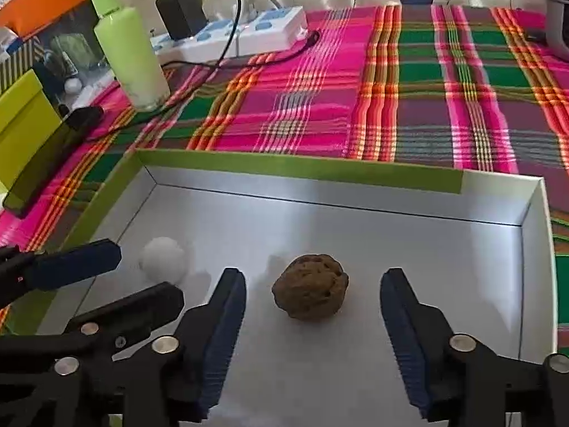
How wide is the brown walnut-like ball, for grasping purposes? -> About 2.8 cm.
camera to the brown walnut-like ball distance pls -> About 13.3 cm.
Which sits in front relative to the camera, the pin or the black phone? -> The pin.
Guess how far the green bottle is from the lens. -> About 28.1 cm.
